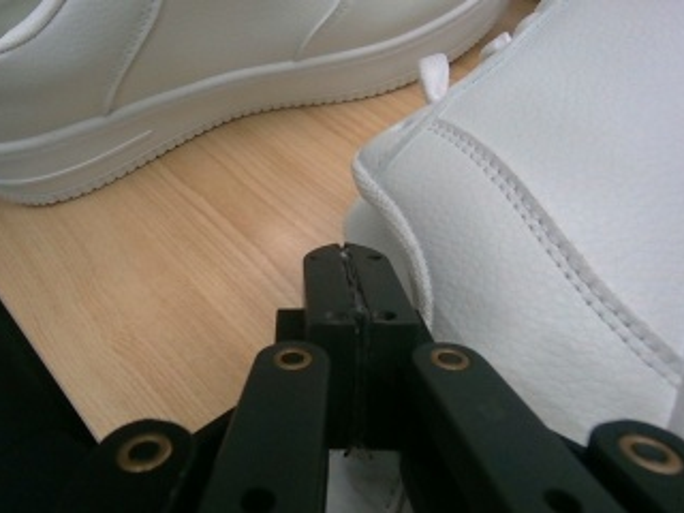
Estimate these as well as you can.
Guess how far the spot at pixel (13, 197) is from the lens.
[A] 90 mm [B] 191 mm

B

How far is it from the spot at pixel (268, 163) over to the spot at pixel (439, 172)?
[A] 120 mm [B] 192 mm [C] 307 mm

A

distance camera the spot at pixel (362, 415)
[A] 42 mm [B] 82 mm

B

